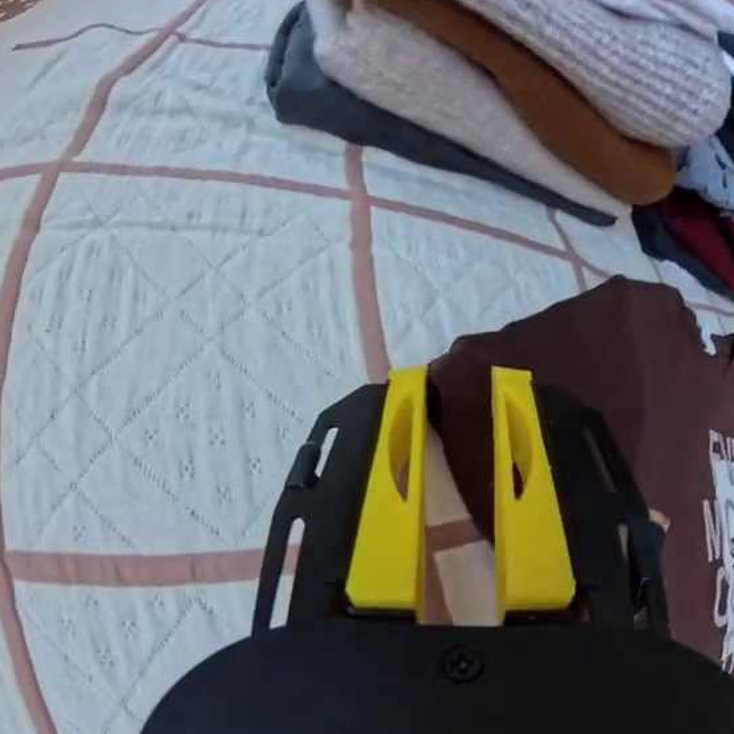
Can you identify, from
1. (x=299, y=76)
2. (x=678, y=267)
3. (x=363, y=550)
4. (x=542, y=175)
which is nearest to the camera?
(x=363, y=550)

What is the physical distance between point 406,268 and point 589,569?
0.651 ft

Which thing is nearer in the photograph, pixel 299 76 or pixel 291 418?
pixel 291 418

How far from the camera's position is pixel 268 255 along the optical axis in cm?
20.1

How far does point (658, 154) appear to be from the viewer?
0.880 feet

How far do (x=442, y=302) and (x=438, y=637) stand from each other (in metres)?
0.199

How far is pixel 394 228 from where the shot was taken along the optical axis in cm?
23.7

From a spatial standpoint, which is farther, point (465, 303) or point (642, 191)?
point (642, 191)

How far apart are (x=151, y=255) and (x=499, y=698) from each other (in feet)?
0.716

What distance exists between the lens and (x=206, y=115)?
0.225 meters

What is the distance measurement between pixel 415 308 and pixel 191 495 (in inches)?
5.99

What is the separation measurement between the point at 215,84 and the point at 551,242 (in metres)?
0.314

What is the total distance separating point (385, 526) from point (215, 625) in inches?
4.32

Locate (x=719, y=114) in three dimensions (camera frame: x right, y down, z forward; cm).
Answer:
(29.4, -23.4, 18.5)

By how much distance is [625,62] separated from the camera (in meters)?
0.170

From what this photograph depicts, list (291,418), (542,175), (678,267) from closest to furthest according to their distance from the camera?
1. (291,418)
2. (542,175)
3. (678,267)

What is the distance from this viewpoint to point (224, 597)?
0.433ft

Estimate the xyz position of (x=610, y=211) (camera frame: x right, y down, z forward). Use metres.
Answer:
(0.264, -0.180, 0.340)

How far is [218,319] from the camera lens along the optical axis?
0.178 metres

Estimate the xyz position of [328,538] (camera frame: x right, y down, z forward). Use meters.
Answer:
(-0.009, 0.035, 0.073)

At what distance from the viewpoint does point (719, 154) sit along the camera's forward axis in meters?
0.278

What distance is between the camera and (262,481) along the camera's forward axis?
157 millimetres
